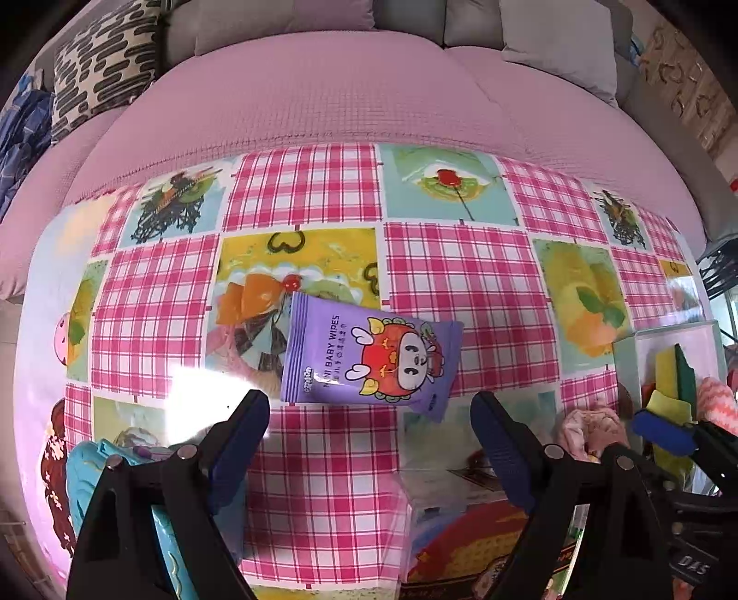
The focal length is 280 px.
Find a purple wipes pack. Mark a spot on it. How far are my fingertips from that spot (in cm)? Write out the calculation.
Where the fingertips would meet: at (367, 391), depth ~ 13.1 cm
Purple wipes pack: at (369, 360), depth ~ 15.1 cm
Ahead = object depth - fingertip depth = 15.1 - 13.1 = 2.0 cm
Right of the fingertips ~ 0.1 cm
Down from the fingertips ~ -1.2 cm
Distance = sqrt(ahead**2 + right**2 + down**2) = sqrt(2.0**2 + 0.1**2 + (-1.2)**2) = 2.3 cm
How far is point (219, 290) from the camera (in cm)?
17.6
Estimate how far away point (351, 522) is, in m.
0.137
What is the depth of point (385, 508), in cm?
14.2
